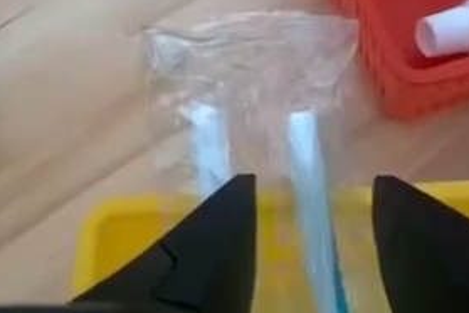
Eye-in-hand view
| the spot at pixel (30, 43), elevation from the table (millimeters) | 0 |
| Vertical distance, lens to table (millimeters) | 180 |
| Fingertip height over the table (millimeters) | 74 |
